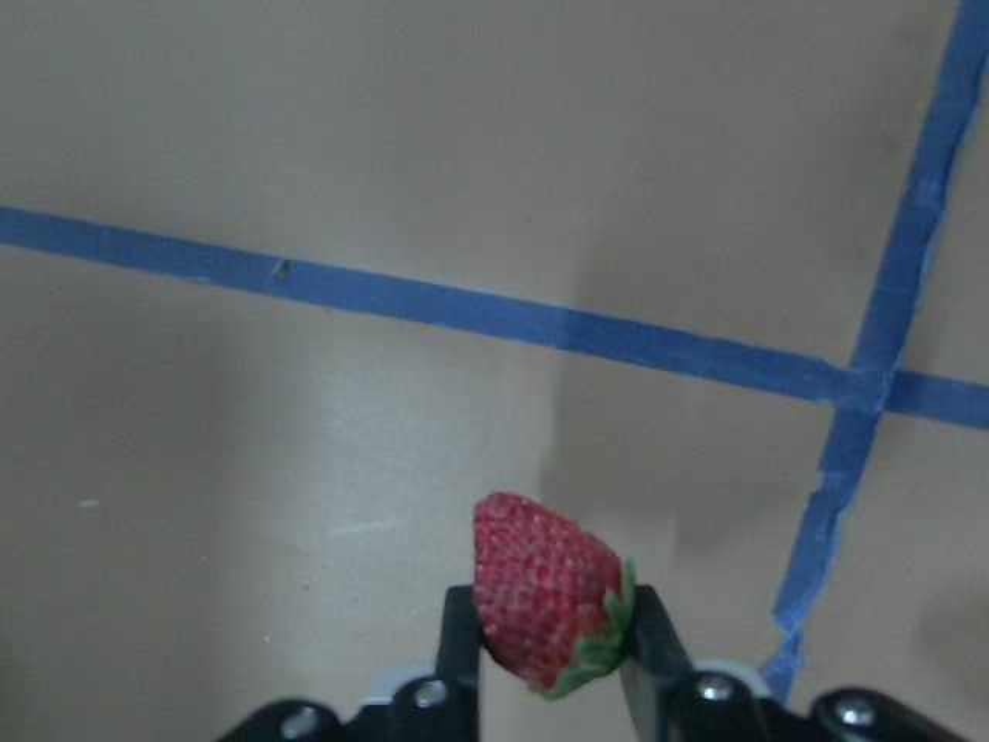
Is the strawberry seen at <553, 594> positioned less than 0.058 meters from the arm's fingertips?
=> Yes.
